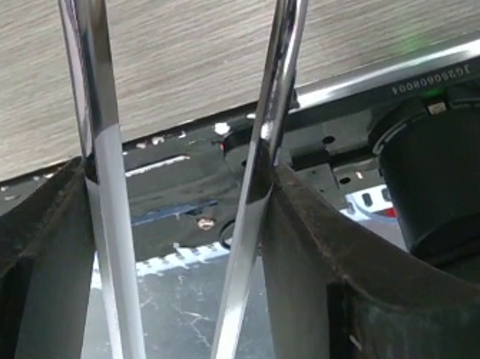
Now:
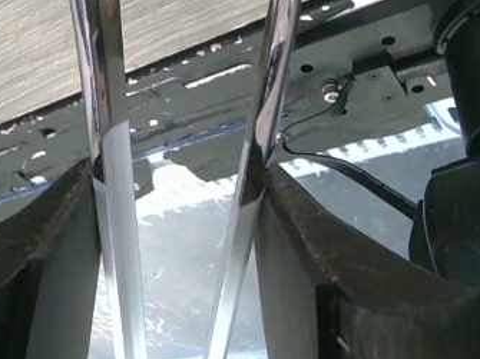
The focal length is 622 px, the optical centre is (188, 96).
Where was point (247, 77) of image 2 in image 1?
[183, 168]
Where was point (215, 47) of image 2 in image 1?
[157, 141]
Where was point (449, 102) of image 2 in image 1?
[366, 192]
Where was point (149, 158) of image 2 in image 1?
hidden
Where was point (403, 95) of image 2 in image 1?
[335, 187]
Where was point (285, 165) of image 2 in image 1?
[205, 248]
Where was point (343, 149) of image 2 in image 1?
hidden
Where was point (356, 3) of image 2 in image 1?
[301, 104]
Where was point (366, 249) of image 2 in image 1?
on the gripper
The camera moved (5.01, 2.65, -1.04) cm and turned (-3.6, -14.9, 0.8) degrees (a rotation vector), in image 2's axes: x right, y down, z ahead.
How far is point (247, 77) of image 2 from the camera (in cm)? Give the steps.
Same point in image 1: (183, 168)
Lens distortion: small
Without the rotation = (183, 168) rotated by (3.6, 14.9, -0.8) degrees = (349, 129)
Disparity in x = 349 - 247 = 102 px
Pixels from centre = 349 - 188 = 161 px
Depth = (focal length * move right - pixels from centre * move ahead) / disparity = (622 * 5.01 - 161 * (-1.04)) / 102 = (3116.22 - (-167.44)) / 102 = 3283.66 / 102 = 32.2 cm
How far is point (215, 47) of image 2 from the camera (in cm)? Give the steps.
Same point in image 1: (157, 141)
Lens distortion: small
Without the rotation = (157, 141) rotated by (3.6, 14.9, -0.8) degrees = (321, 101)
Disparity in x = 321 - 215 = 106 px
Pixels from centre = 321 - 188 = 133 px
Depth = (focal length * move right - pixels from centre * move ahead) / disparity = (622 * 5.01 - 133 * (-1.04)) / 106 = (3116.22 - (-138.32)) / 106 = 3254.54 / 106 = 30.7 cm
